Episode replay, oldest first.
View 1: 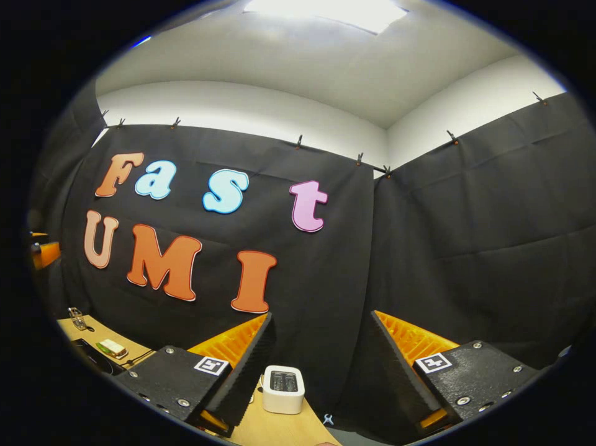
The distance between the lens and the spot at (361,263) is 922 millimetres.
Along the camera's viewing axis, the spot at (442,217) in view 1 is 691 millimetres out.
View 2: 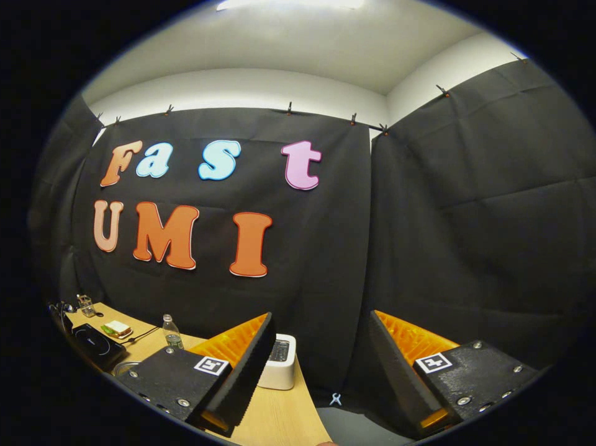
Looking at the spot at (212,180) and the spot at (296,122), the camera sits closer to the spot at (212,180).
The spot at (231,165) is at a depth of 896 millimetres.
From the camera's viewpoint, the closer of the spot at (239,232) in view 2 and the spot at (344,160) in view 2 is the spot at (239,232) in view 2.
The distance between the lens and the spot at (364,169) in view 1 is 1215 millimetres.
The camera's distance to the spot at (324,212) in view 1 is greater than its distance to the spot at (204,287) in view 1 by 273 millimetres.
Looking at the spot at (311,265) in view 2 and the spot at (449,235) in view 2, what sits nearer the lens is the spot at (449,235) in view 2.
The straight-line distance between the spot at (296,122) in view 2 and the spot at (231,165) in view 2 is 495 millimetres.
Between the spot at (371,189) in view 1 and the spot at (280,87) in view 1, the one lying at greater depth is the spot at (280,87) in view 1.
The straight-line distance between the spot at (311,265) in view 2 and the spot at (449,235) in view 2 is 570 millimetres.
